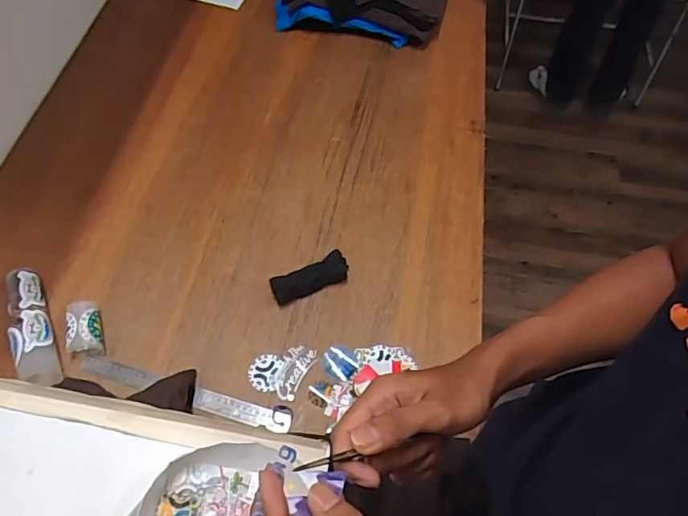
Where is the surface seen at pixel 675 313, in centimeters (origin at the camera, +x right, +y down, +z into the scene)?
(21.2, 3.5, 31.9)

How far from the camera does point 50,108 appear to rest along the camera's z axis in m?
0.987

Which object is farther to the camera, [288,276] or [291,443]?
[288,276]

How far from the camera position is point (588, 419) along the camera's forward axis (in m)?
0.375

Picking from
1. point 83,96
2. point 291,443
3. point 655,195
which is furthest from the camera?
point 655,195

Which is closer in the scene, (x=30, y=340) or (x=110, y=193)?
(x=30, y=340)

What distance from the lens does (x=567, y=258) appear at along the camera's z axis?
1.870m

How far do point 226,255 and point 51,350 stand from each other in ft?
0.961

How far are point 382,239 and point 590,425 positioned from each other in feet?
1.799

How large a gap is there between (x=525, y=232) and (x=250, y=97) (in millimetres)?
1252

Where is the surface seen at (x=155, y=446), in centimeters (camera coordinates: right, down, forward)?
(-20.3, 20.3, 53.9)

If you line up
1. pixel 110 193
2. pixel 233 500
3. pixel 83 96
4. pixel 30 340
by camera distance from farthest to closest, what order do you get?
pixel 83 96, pixel 110 193, pixel 30 340, pixel 233 500

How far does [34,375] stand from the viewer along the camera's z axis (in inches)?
27.75

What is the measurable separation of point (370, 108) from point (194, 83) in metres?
0.378

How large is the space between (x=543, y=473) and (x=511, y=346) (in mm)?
102

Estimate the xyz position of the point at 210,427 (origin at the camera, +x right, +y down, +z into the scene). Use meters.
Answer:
(-0.148, 0.190, 0.557)

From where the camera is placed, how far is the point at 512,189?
1977mm

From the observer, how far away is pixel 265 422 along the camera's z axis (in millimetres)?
719

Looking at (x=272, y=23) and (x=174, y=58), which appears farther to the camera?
(x=272, y=23)

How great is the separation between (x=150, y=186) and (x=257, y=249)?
238mm

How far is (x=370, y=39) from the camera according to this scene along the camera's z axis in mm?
1146

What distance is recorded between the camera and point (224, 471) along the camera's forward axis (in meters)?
0.525

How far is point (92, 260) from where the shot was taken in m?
0.834
